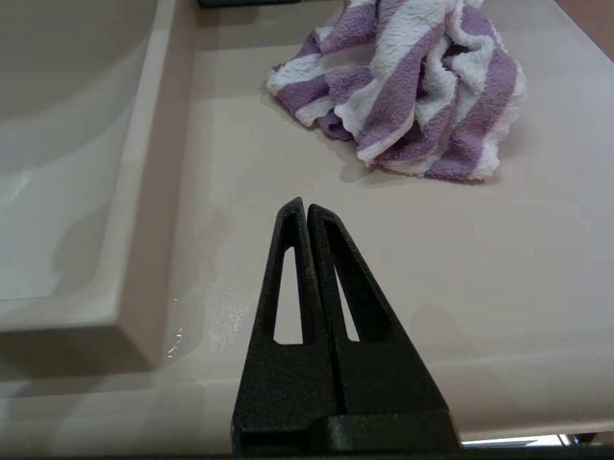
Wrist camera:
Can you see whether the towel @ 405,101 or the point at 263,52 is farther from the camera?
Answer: The point at 263,52, I'd say.
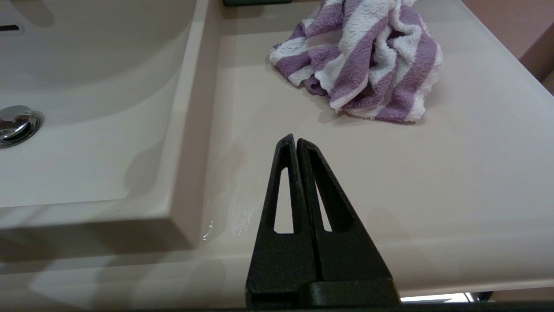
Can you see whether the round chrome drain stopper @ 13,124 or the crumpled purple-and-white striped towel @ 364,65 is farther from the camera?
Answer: The round chrome drain stopper, I'd say.
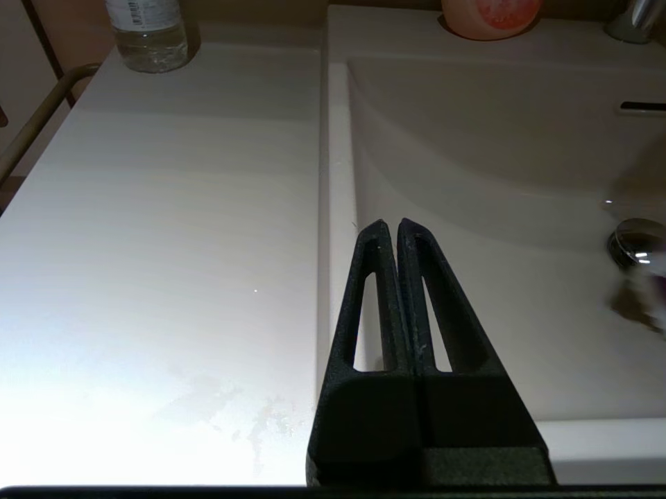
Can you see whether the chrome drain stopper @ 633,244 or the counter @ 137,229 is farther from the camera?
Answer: The chrome drain stopper, I'd say.
